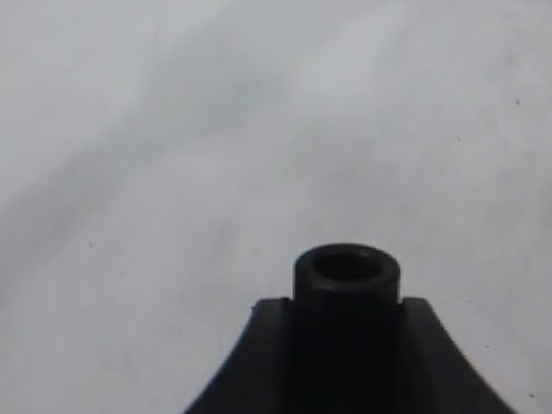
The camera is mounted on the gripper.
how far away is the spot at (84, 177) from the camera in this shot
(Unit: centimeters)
35.0 centimeters
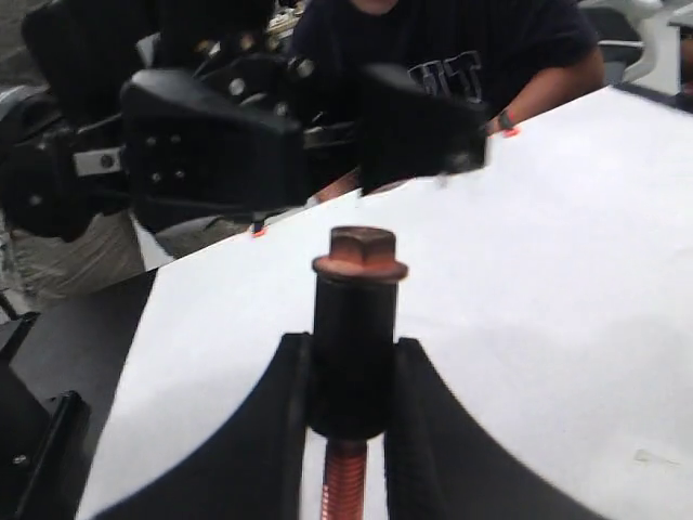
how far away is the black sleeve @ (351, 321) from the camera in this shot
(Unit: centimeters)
10.9 centimeters
